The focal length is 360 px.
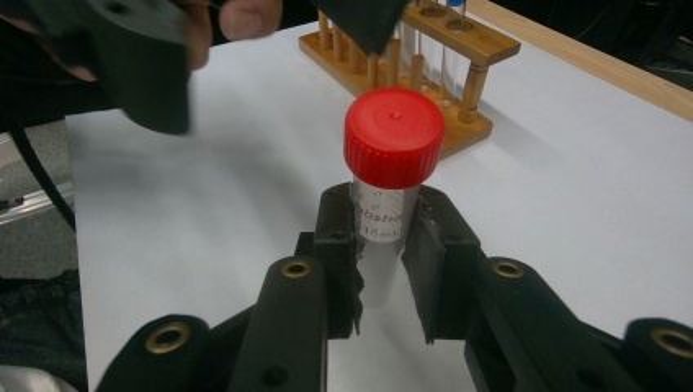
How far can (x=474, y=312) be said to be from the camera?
3.01 inches

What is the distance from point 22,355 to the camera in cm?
24.3

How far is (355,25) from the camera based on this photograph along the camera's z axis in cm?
11.9

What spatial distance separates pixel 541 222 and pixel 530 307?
22.1 centimetres

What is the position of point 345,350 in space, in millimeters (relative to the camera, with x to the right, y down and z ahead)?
(0, 86, 198)

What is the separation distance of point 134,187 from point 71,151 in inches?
3.50

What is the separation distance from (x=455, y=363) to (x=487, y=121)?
202 millimetres

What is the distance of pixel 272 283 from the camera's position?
6.6 cm

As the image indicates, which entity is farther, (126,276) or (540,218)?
(540,218)

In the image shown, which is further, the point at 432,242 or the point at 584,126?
the point at 584,126

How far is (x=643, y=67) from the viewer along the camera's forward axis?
1.380 meters

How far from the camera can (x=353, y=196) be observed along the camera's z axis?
0.086 m

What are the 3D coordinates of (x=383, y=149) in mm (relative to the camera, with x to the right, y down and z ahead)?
(7, -8, 61)

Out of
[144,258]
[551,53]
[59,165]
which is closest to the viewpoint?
[144,258]

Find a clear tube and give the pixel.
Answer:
[384, 214]

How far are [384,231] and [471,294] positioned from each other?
0.024 m

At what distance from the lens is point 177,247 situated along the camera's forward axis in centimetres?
24.4

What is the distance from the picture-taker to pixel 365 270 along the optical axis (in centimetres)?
10.5

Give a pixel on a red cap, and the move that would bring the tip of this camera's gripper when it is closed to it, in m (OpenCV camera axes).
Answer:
[393,136], offset (-0.001, -0.019, -0.049)
